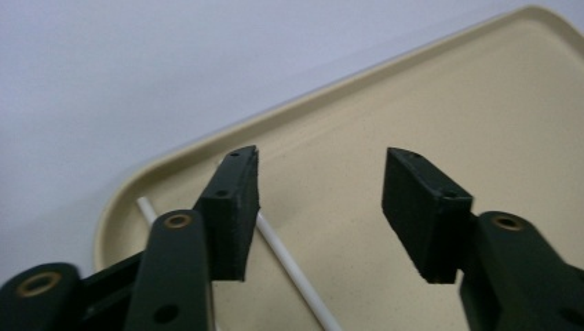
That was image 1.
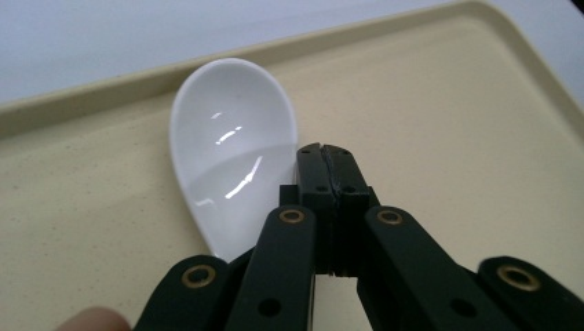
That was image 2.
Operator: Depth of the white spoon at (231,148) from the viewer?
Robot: around 98 millimetres
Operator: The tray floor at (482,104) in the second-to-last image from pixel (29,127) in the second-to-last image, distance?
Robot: around 261 millimetres
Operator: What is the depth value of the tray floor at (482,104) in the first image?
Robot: around 207 millimetres
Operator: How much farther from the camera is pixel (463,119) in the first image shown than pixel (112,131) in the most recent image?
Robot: 94 millimetres
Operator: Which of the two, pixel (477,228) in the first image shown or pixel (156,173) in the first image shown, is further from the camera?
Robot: pixel (156,173) in the first image shown
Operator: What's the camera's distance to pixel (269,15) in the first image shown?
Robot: around 194 millimetres
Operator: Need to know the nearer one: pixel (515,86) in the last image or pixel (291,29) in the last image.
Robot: pixel (291,29) in the last image
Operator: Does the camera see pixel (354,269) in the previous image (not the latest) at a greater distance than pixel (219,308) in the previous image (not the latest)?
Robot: yes
